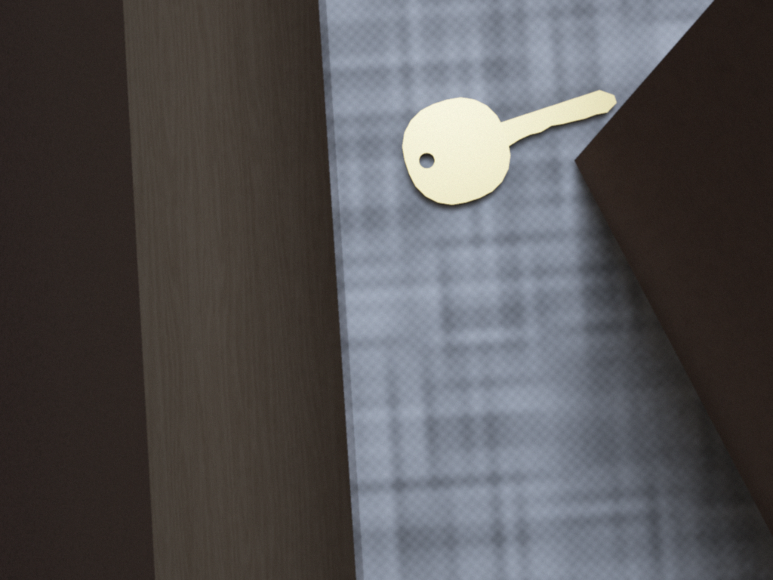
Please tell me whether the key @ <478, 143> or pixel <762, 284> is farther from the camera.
key @ <478, 143>
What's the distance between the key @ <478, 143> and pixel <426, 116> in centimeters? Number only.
1.5
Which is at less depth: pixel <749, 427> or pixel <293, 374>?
pixel <749, 427>
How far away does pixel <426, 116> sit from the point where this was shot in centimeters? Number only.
31.7
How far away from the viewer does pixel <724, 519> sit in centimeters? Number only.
31.4
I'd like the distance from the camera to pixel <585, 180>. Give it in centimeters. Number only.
31.9
